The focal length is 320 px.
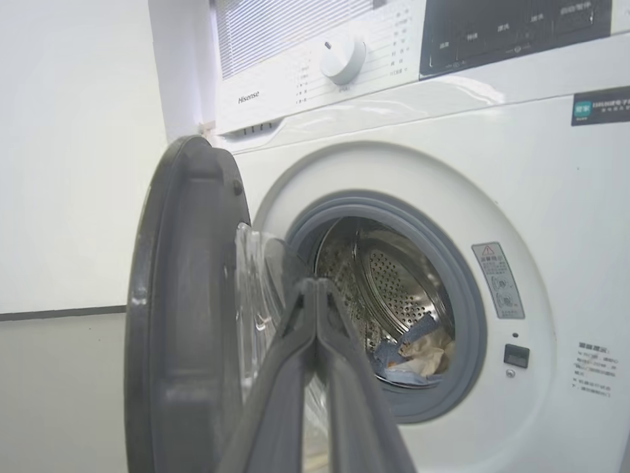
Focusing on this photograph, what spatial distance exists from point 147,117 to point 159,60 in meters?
0.296

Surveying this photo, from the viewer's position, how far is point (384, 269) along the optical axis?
33.22 inches

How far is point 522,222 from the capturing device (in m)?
0.292

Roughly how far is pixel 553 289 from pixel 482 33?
0.234 meters

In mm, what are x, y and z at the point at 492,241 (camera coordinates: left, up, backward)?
(-177, -5, -327)

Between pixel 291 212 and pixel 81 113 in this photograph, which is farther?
pixel 81 113

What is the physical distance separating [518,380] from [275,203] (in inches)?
15.81

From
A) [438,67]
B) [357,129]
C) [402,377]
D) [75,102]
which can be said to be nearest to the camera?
[438,67]

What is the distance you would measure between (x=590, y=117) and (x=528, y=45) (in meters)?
0.077

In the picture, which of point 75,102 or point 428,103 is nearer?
point 428,103

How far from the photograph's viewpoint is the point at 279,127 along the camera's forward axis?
481 mm

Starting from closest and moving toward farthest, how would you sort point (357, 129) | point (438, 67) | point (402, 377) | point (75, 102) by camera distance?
point (438, 67), point (357, 129), point (402, 377), point (75, 102)

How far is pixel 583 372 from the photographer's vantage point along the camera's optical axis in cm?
27.3

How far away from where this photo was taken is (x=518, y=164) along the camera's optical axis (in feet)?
0.945

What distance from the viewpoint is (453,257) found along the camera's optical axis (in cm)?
35.5

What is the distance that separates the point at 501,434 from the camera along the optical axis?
1.123 feet

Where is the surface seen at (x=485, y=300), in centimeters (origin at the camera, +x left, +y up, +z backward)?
(-18.0, -6.8, -34.0)

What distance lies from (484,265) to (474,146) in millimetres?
119

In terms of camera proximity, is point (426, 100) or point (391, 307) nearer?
point (426, 100)

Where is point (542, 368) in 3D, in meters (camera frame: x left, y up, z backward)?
(-0.222, -0.129, -0.307)

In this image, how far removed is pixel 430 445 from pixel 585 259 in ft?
0.996

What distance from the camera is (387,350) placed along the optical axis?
65.4cm

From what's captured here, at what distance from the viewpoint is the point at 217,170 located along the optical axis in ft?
0.781
